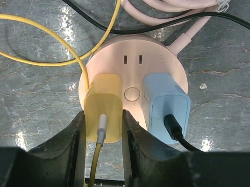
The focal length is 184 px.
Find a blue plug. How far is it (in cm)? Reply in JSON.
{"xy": [167, 106], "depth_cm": 12.4}
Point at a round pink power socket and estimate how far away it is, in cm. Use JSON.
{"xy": [132, 69], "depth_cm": 15.9}
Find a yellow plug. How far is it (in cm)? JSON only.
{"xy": [103, 106], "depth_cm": 12.8}
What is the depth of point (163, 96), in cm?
12.2
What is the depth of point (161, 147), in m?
0.078
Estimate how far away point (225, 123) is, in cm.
20.9
